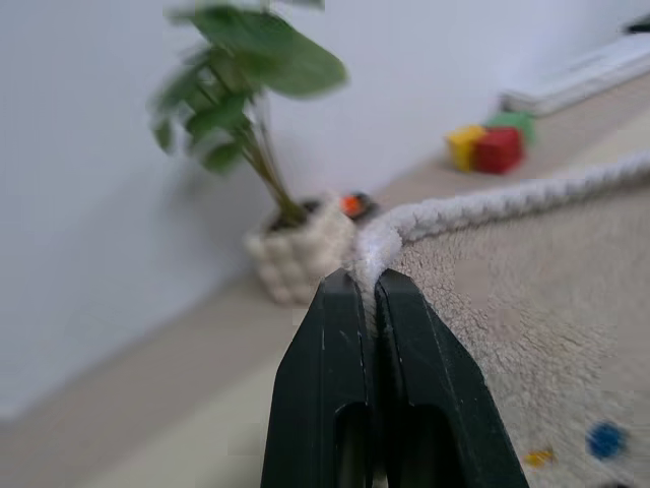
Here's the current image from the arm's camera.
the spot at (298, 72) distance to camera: 31.3 centimetres.
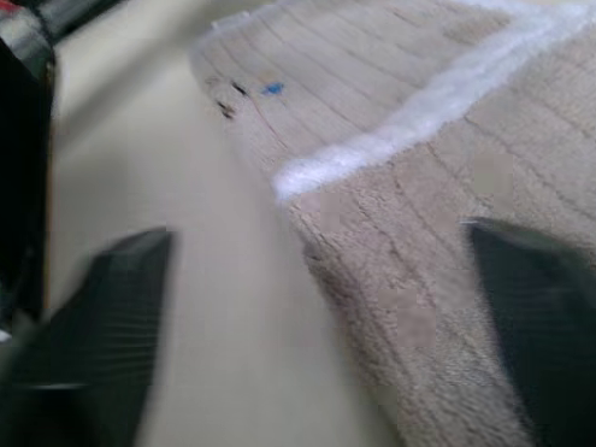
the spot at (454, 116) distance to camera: 12.8 centimetres.
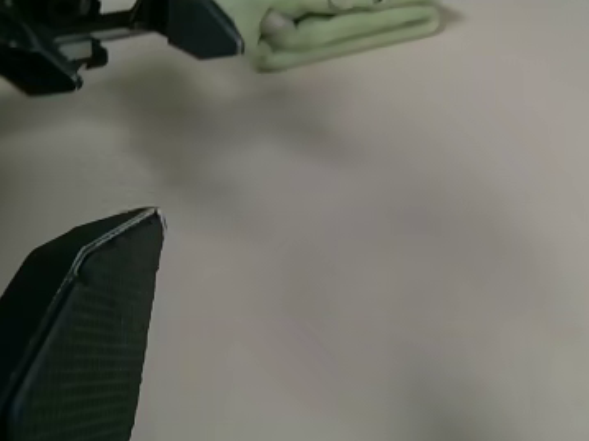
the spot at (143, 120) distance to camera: 38.7 centimetres.
